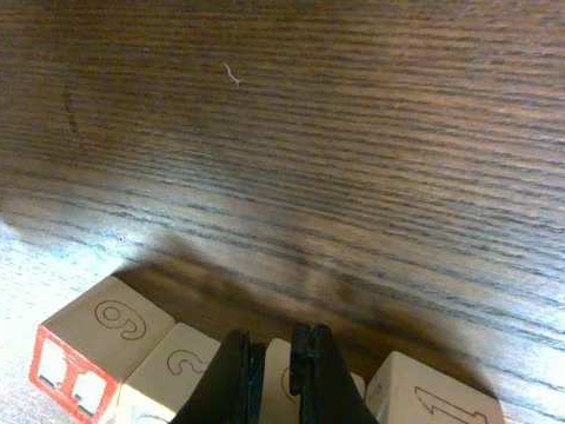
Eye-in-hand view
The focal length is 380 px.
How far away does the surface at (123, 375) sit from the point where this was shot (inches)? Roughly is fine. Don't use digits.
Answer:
Four inches
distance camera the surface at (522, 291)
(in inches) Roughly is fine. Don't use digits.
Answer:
Four inches
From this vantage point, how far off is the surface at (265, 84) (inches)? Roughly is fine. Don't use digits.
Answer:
Four inches
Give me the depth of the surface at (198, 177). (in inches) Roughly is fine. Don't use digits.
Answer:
Four inches
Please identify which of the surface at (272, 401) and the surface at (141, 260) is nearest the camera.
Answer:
The surface at (272, 401)
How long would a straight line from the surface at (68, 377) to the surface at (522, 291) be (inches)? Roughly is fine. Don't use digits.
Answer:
Five inches
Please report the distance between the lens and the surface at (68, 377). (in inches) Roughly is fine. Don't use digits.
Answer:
Four inches
